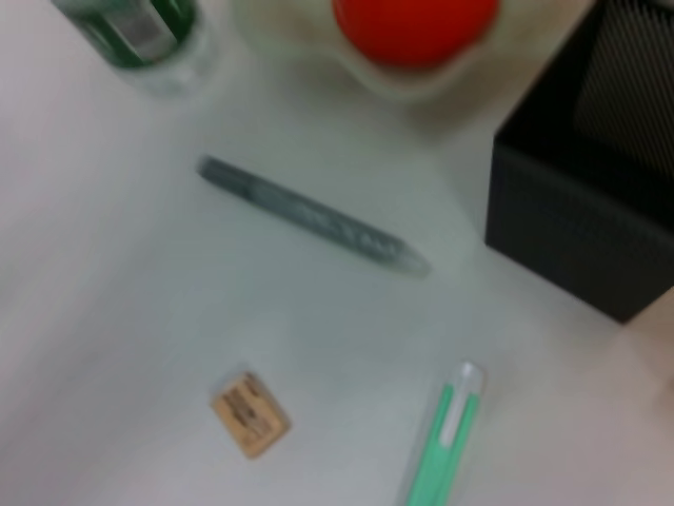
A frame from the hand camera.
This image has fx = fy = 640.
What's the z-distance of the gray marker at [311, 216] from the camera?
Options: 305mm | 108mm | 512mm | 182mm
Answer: 305mm
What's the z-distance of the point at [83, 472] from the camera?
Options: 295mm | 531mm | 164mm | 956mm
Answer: 295mm
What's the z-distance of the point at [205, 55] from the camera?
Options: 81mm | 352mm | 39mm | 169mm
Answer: 352mm
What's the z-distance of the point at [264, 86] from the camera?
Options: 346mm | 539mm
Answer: 346mm
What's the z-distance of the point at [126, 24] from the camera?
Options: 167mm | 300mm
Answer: 300mm
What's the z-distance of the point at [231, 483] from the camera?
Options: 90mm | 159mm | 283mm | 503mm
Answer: 283mm
